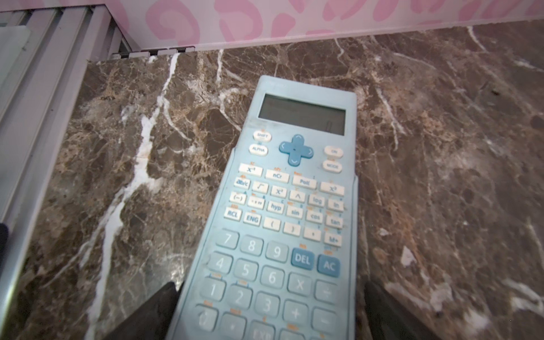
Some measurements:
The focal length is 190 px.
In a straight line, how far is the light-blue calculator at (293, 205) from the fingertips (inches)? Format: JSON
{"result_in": 1.4}

